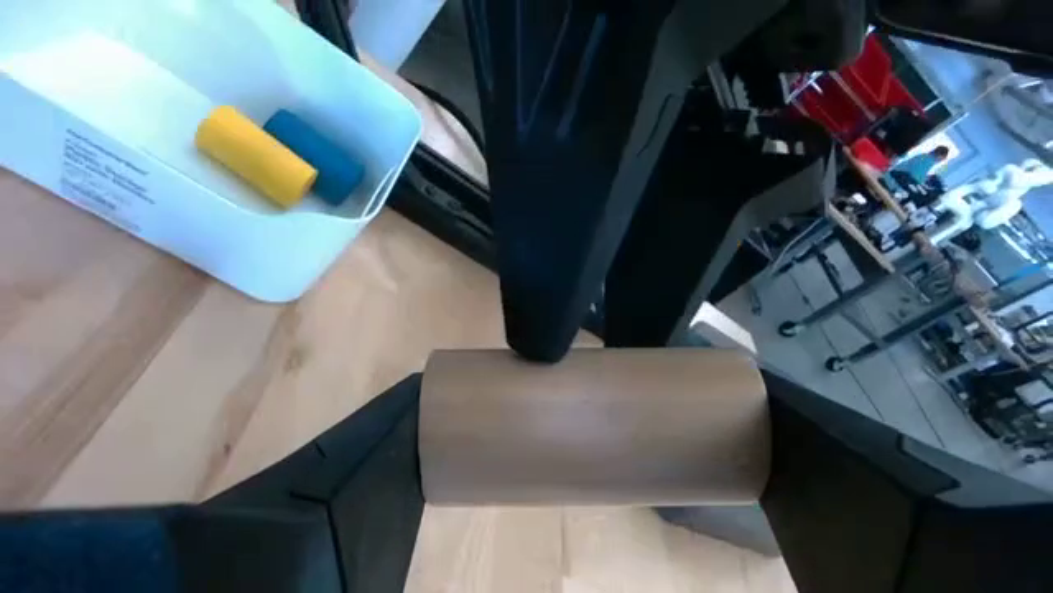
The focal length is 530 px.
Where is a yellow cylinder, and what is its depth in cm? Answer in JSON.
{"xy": [232, 139], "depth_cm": 29.7}
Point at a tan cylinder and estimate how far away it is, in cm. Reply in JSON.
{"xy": [619, 427], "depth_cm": 9.0}
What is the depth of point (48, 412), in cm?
19.5
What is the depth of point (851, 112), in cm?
375.2
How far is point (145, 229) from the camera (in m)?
0.249
